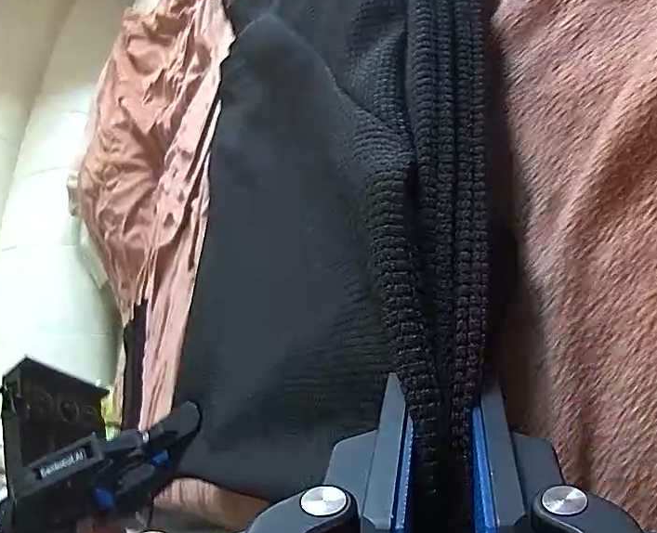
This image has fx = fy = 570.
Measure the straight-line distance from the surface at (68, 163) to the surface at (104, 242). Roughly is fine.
0.44 meters
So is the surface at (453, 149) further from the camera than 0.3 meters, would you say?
no
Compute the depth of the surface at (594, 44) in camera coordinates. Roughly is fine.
0.12 meters
